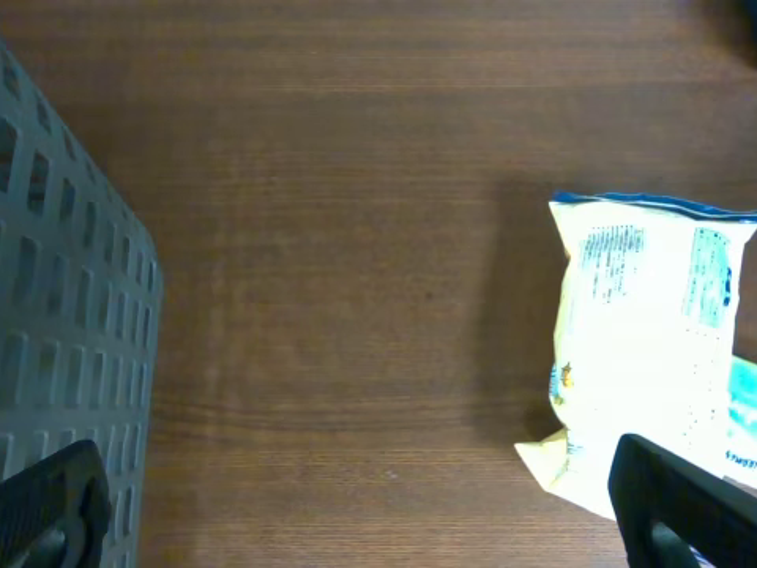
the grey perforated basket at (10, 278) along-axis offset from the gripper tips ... 4 inches
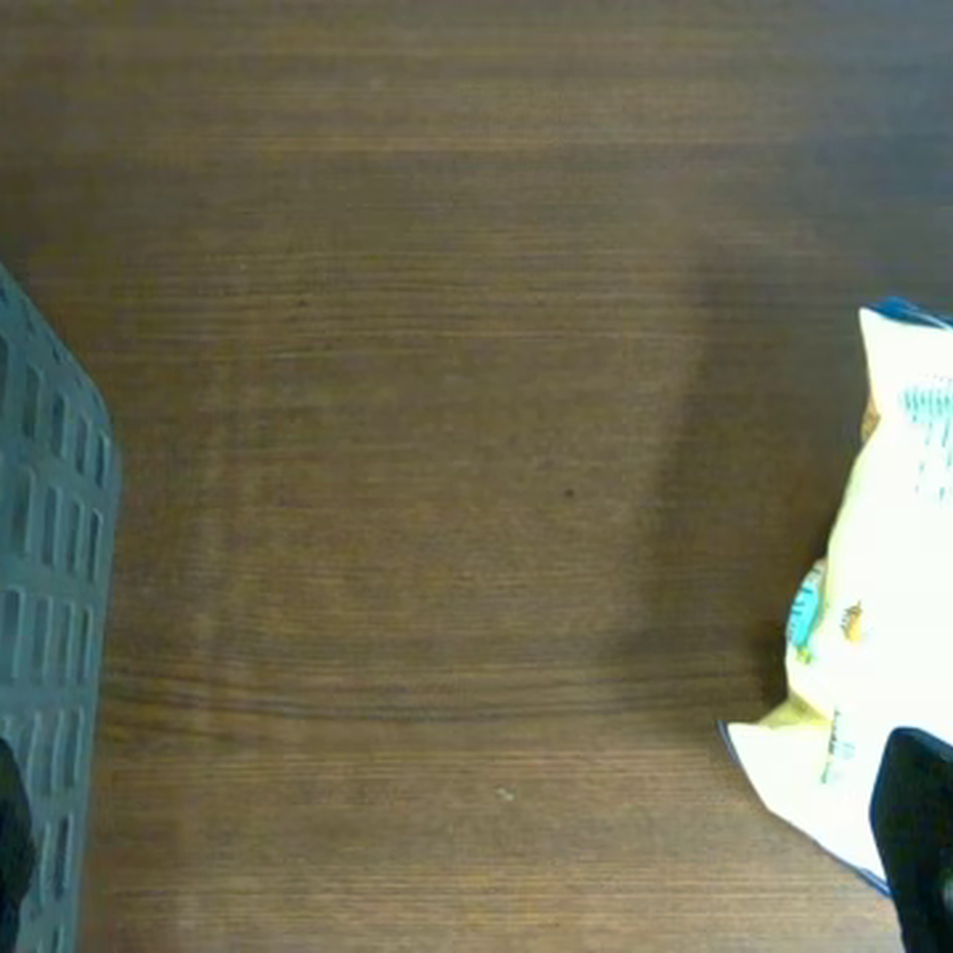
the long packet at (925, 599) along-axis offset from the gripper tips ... 7 inches
